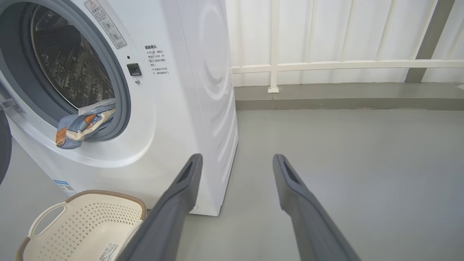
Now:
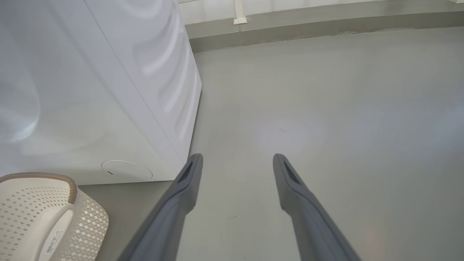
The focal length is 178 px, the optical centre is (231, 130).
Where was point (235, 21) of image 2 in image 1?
[269, 91]
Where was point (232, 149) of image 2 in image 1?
[262, 197]
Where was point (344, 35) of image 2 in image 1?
[362, 110]
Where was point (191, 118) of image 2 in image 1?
[230, 166]
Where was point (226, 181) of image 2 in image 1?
[255, 224]
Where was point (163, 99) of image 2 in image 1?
[218, 152]
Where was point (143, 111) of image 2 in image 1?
[209, 160]
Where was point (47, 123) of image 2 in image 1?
[146, 159]
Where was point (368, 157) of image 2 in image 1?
[379, 222]
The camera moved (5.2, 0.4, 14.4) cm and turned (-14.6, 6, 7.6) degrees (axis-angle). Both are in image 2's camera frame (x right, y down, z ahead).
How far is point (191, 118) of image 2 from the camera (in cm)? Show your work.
Same point in image 1: (230, 166)
Lens distortion: small
Without the rotation = (230, 166) rotated by (14.6, -6, -7.6) degrees = (213, 121)
Disparity in x = 213 − 191 = 22 px
Pixels from centre = 213 − 231 = -18 px
Depth = (focal length × move right − pixels from centre × move ahead) / disparity = (178 × 5.2 − (-18) × 14.4) / 22 = (925.6 − (-259.2)) / 22 = 1184.8 / 22 = 53.9 cm
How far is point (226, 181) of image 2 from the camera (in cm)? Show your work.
Same point in image 1: (255, 224)
Lens distortion: small
Without the rotation = (255, 224) rotated by (14.6, -6, -7.6) degrees = (243, 169)
Disparity in x = 243 − 226 = 17 px
Pixels from centre = 243 − 231 = 12 px
Depth = (focal length × move right − pixels from centre × move ahead) / disparity = (178 × 5.2 − 12 × 14.4) / 17 = (925.6 − 172.8) / 17 = 752.8 / 17 = 44.3 cm
